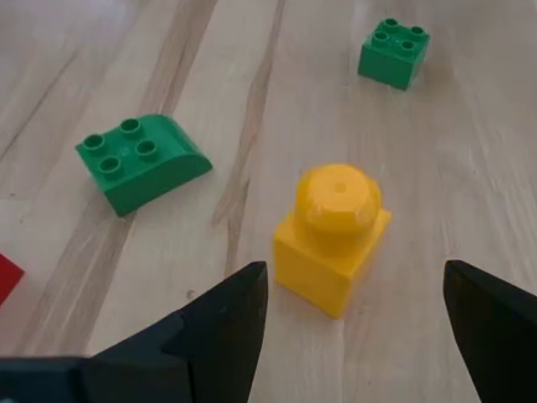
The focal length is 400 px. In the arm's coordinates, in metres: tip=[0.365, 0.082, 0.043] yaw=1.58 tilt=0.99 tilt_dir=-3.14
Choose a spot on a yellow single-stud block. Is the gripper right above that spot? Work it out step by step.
Yellow single-stud block: at (331, 236)
Where the gripper would land: (347, 312)
Gap right in the image ≈ -0.006 m
Gap up in the image ≈ 0.009 m
Image right, in the arm's axes = (cos(yaw), sin(yaw)) = (cos(1.58), sin(1.58)) = (-0.009, 1.000)
Image up, in the arm's axes = (-sin(yaw), cos(yaw)) = (-1.000, -0.009)
Move = gap right * image right + gap up * image up = -0.006 * (-0.009, 1.000) + 0.009 * (-1.000, -0.009) = (-0.009, -0.006) m
Target = tip + move = (0.365, 0.082) + (-0.009, -0.006) = (0.356, 0.076) m
Distance to move = sqrt((-0.009)^2 + (-0.006)^2) = 0.011 m
Lined up (within 0.02 m)? 0.011 < 0.02, so yes
